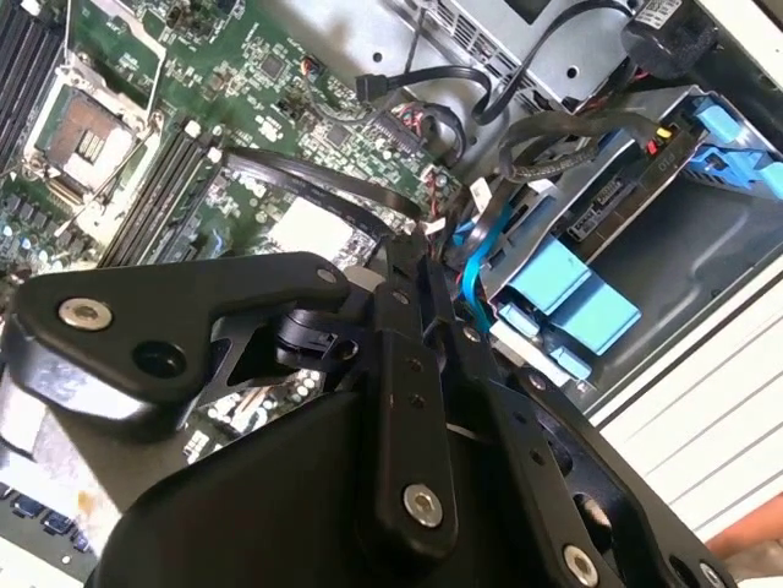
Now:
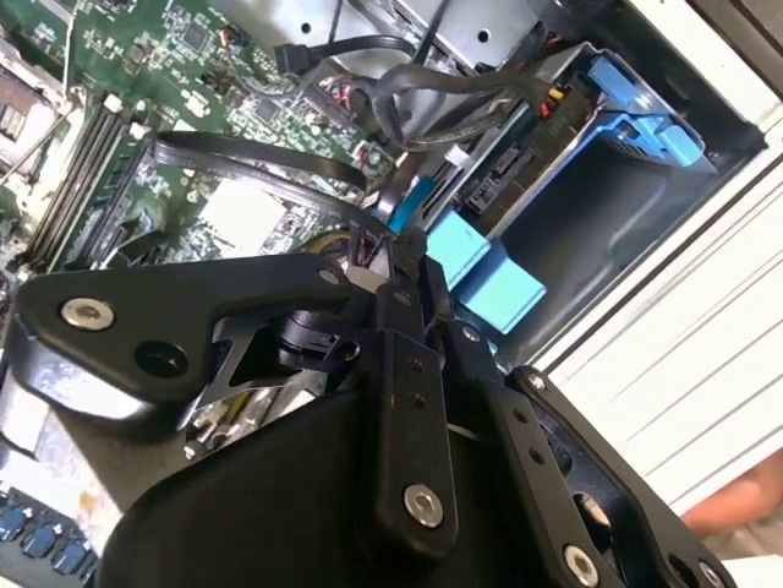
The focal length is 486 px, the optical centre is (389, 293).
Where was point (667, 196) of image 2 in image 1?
[751, 224]
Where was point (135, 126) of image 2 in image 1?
[213, 151]
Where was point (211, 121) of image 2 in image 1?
[283, 145]
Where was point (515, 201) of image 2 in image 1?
[615, 230]
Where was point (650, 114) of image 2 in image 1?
[745, 149]
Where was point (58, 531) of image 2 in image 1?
hidden
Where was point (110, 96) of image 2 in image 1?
[191, 122]
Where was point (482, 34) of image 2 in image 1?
[571, 71]
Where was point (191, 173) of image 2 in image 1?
[260, 194]
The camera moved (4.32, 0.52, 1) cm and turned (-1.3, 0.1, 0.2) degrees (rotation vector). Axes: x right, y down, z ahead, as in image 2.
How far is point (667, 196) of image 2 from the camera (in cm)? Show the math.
Match in image 1: (751, 224)
Lens distortion: small
Without the rotation = (751, 224) rotated by (1.3, -0.1, -0.2) degrees = (751, 212)
Disparity in x = 751 - 667 = 84 px
Pixels from centre = 751 - 389 = 362 px
Depth = (focal length * move right - pixels from centre * move ahead) / disparity = (486 * 4.32 - 362 * 1) / 84 = (2099.52 - 362) / 84 = 1737.52 / 84 = 20.7 cm
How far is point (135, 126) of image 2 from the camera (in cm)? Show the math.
Match in image 1: (213, 151)
Lens distortion: small
Without the rotation = (213, 151) rotated by (1.3, -0.1, -0.2) degrees = (210, 139)
Disparity in x = 210 - 135 = 75 px
Pixels from centre = 210 - 389 = -179 px
Depth = (focal length * move right - pixels from centre * move ahead) / disparity = (486 * 4.32 - (-179) * 1) / 75 = (2099.52 - (-179)) / 75 = 2278.52 / 75 = 30.4 cm
